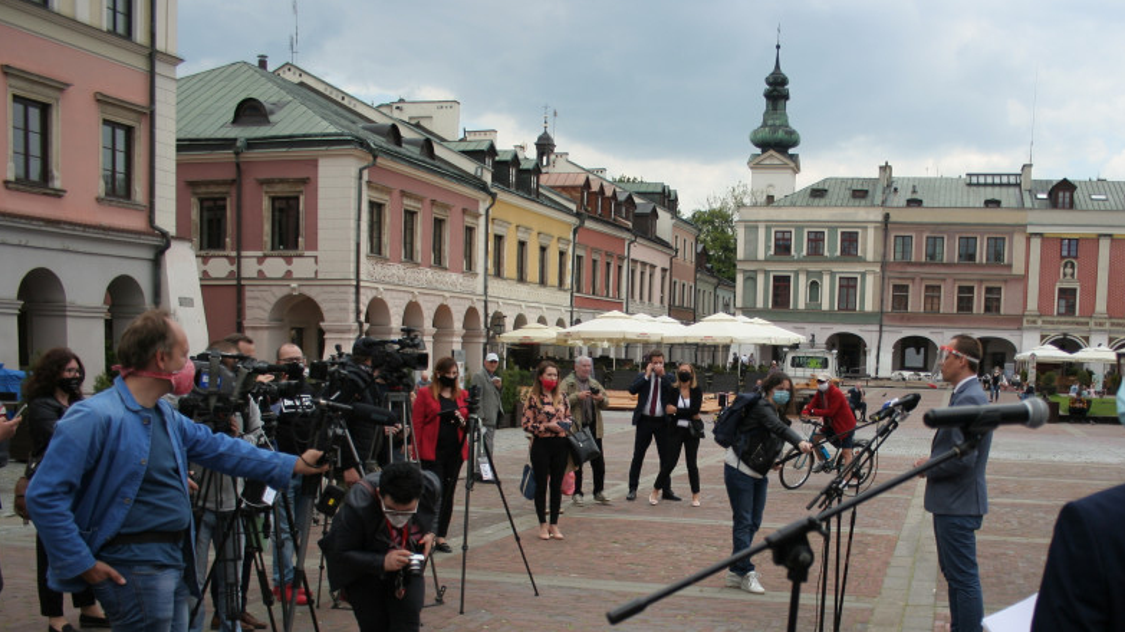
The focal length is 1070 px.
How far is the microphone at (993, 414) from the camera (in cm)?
267.8
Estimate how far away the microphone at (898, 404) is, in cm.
629.7
